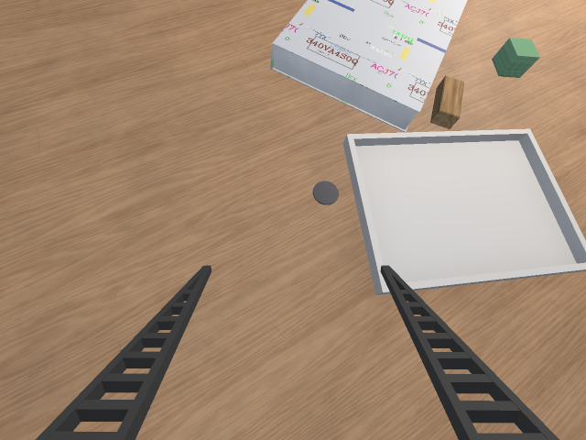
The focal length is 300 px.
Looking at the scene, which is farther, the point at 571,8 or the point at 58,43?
the point at 571,8

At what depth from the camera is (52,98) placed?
0.956 ft

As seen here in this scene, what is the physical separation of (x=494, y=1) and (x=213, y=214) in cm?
51.1

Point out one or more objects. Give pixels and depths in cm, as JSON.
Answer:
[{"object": "tray", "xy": [461, 208], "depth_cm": 29.4}, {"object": "cube", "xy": [515, 58], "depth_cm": 35.4}, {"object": "book", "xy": [369, 52], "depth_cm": 32.1}, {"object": "coin", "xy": [325, 192], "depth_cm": 28.5}, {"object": "block", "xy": [448, 103], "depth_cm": 32.3}]

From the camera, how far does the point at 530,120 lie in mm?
355

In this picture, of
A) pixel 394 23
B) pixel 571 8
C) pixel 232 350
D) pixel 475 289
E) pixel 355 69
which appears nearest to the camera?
pixel 232 350

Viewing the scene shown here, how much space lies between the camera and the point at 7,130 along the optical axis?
0.273 meters

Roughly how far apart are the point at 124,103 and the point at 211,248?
0.177 meters

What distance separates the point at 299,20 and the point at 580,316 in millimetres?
397

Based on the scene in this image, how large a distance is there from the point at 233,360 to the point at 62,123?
0.267 meters

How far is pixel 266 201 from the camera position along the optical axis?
27.7cm

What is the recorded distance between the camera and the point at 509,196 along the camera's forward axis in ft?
1.006

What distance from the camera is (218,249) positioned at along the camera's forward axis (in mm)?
255

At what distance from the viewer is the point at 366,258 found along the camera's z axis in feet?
0.875

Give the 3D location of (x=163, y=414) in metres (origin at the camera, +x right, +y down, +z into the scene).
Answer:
(-0.089, 0.134, 0.207)

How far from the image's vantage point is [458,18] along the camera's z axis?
0.361 meters

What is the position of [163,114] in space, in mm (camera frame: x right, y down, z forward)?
(-129, -105, 299)

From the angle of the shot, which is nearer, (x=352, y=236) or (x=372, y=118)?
(x=352, y=236)
